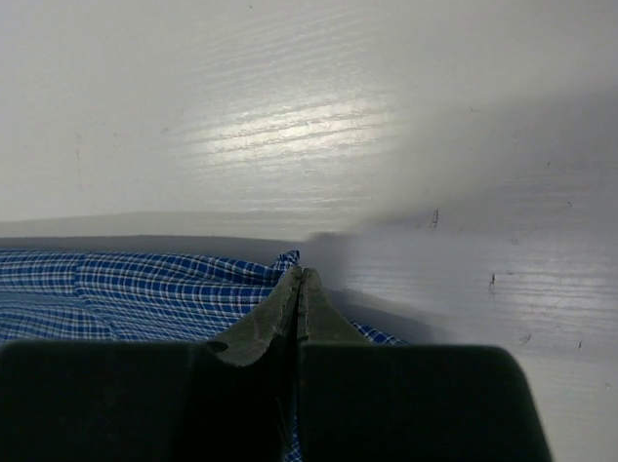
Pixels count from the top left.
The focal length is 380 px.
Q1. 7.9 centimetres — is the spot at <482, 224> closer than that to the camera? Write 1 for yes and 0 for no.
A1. 0

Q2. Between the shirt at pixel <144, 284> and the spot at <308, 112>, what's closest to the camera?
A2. The spot at <308, 112>

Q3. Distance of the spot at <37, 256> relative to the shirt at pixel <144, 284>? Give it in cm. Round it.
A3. Roughly 9 centimetres

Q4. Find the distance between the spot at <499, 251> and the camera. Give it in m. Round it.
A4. Roughly 0.15 metres

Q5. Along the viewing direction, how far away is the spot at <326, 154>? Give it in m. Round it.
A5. Roughly 0.16 metres

